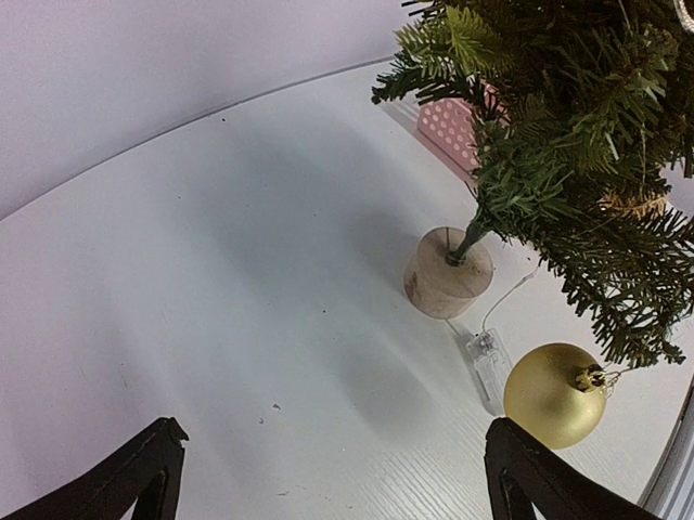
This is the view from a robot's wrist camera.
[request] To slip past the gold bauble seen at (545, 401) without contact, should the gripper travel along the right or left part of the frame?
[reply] left
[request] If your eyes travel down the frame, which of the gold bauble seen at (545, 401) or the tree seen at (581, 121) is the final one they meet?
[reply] the gold bauble
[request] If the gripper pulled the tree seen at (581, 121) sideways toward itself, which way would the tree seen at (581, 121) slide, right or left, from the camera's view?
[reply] left
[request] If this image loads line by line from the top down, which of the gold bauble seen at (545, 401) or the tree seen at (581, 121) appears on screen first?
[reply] the tree
